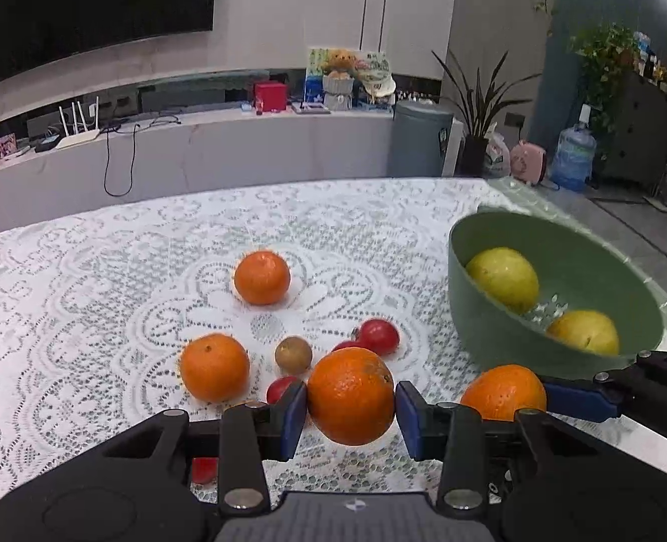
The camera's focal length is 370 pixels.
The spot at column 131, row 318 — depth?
~0.299 m
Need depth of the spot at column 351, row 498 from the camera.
~0.058 m
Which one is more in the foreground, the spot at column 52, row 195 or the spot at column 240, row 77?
the spot at column 52, row 195
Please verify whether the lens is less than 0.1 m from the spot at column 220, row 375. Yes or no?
no
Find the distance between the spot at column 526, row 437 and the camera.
~0.075 m
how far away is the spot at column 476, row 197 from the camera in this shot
~0.575 m
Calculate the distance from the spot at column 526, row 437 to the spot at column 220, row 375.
~0.190 m
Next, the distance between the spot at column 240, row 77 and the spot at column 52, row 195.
~1.001 m
